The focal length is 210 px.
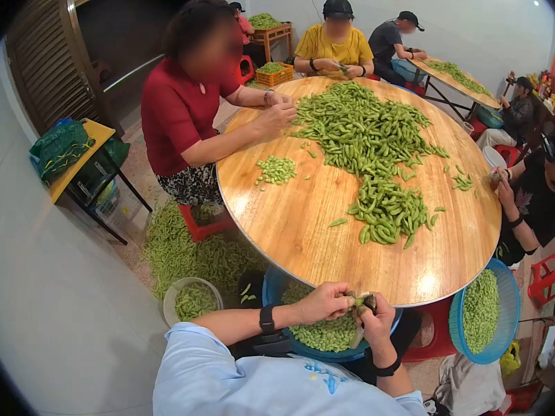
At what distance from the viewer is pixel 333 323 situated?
1.751 ft

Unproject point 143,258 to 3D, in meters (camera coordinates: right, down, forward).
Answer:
(-0.985, 0.375, 1.311)

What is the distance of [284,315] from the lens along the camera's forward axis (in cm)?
34.7

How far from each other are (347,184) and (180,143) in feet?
1.80

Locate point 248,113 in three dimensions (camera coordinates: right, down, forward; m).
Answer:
(-0.126, -0.394, 0.823)

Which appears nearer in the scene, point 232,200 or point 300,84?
point 232,200

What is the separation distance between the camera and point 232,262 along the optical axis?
44.53 inches

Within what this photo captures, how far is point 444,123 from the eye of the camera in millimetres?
729

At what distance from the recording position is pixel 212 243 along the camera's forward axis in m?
1.23

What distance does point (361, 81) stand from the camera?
98.8cm

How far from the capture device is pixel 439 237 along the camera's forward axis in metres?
0.45

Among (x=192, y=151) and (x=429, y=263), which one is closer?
(x=429, y=263)

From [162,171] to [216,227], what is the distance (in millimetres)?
590

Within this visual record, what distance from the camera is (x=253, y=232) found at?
516 mm

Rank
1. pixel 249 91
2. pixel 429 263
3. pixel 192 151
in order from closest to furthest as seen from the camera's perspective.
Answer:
pixel 429 263 < pixel 192 151 < pixel 249 91

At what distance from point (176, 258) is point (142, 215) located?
0.58 m

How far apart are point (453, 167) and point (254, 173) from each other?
0.72m

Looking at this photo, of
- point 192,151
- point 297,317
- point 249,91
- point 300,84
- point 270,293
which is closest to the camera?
point 297,317

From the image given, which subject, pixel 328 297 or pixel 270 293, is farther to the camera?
pixel 270 293

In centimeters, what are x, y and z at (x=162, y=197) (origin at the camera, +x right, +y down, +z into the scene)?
(-96.2, -8.5, 160.7)

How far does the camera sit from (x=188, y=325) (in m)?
0.31

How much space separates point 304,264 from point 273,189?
0.22 meters

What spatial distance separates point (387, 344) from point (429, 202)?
0.42 m
